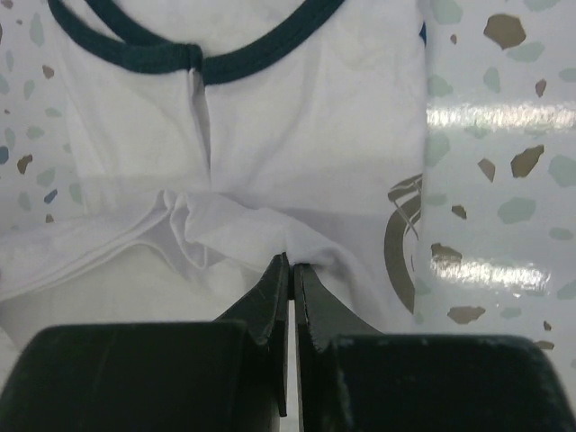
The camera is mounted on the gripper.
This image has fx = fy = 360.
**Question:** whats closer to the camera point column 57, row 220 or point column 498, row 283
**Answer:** point column 498, row 283

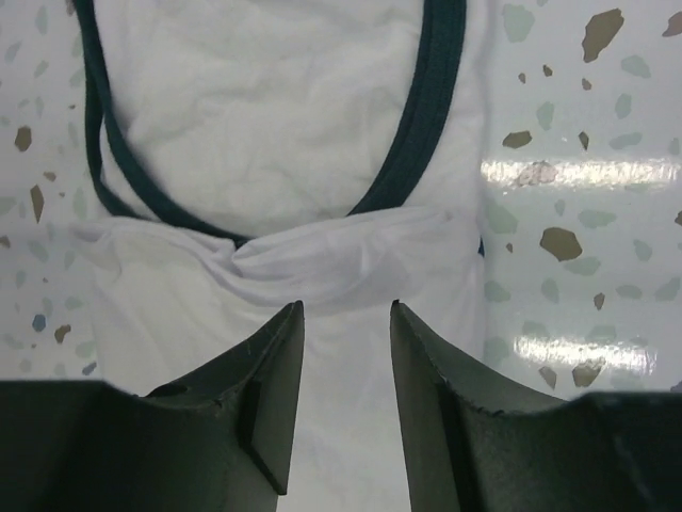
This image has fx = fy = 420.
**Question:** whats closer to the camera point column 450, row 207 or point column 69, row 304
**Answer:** point column 450, row 207

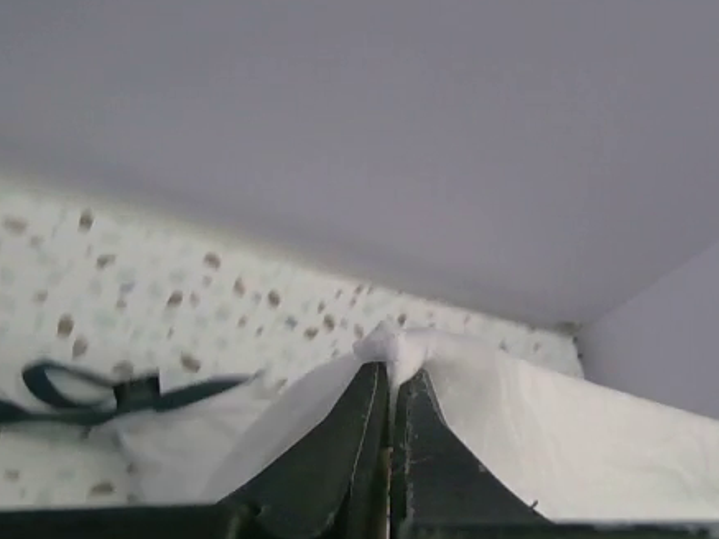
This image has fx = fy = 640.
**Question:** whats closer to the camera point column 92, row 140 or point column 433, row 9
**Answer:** point column 433, row 9

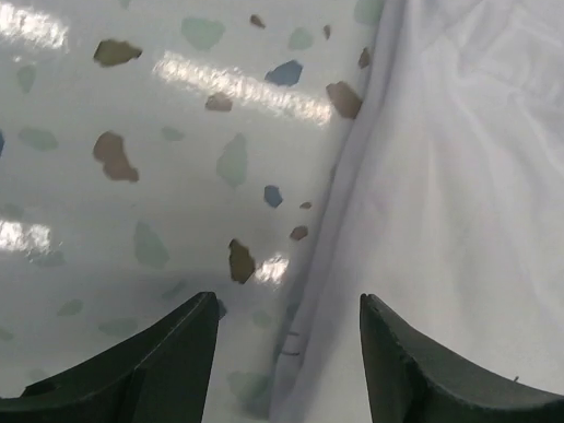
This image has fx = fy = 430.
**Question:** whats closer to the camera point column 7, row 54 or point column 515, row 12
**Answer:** point column 7, row 54

